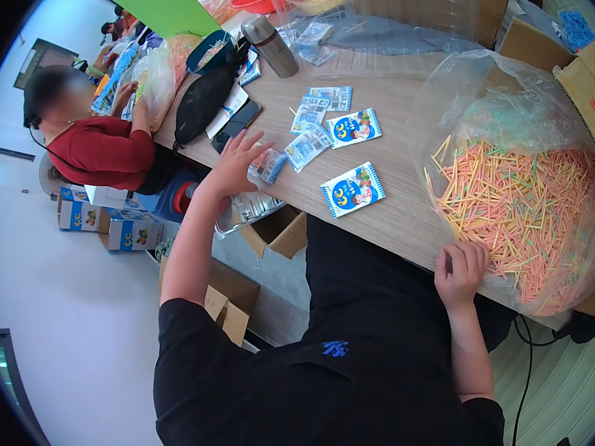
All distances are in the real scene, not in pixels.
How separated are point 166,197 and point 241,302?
2.209 ft

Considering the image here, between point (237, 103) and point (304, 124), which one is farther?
point (237, 103)

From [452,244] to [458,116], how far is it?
0.23 metres

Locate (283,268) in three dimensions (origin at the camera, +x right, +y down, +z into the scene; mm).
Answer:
(-71, 225, 1131)

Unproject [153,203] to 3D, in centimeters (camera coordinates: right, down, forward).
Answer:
(-66.9, -8.6, 90.3)

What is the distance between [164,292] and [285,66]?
566 millimetres

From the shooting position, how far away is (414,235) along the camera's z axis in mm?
377

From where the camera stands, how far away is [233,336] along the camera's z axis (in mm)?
931

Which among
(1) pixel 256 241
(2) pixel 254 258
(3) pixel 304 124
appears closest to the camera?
(3) pixel 304 124

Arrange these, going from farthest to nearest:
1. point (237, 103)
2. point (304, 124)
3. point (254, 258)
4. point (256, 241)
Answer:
point (254, 258)
point (256, 241)
point (237, 103)
point (304, 124)

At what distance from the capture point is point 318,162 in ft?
1.50

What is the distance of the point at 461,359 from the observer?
0.28 m

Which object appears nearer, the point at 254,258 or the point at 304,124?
the point at 304,124

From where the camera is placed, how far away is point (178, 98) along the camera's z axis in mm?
687

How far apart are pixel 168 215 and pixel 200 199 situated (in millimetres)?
719

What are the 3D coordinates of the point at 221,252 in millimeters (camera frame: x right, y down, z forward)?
(-434, 166, 1245)

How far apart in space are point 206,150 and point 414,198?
532mm

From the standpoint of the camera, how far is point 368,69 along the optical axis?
1.319 feet

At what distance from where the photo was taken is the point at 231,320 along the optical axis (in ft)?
3.03

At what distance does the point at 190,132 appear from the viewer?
22.32 inches

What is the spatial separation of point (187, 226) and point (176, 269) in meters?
0.08

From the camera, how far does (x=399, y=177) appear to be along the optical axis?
0.40 m
